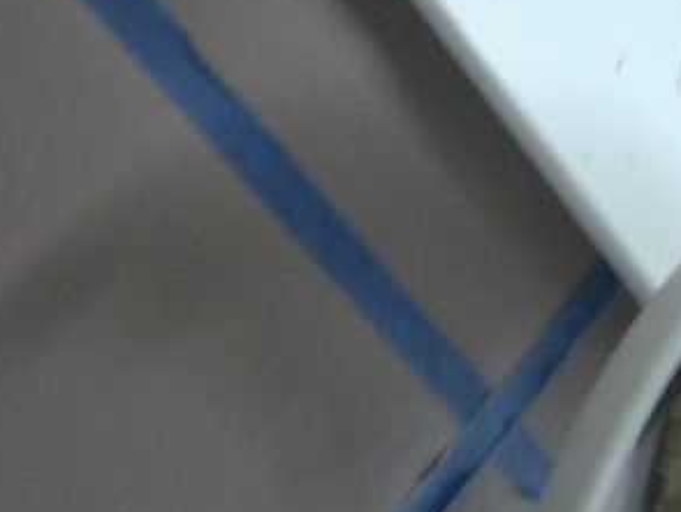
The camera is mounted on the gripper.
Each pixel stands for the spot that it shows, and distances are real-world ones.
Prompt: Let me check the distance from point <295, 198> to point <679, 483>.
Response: 8.6 centimeters

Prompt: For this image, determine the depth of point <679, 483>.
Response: 15.0 centimeters

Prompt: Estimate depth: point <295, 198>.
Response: 19.9 centimeters

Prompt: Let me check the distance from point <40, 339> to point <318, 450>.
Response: 5.8 centimeters

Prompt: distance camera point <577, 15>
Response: 21.8 centimeters

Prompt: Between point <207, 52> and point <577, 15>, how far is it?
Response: 7.9 centimeters

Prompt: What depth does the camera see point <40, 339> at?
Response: 18.3 centimeters

